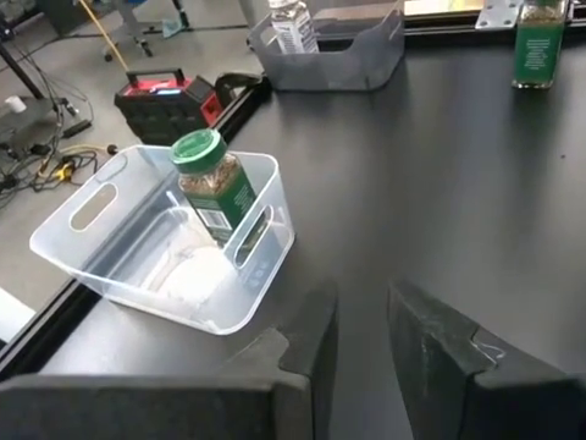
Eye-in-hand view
The range from the camera to the spot at pixel (47, 203) is 2.341 metres.
The distance between the lens and the spot at pixel (441, 65) is 0.511 metres.
The estimated depth of the spot at pixel (22, 275) from the camera is 1.928 metres.
The straight-line distance between the spot at pixel (449, 209) and the spot at pixel (501, 245) is 0.057 metres.
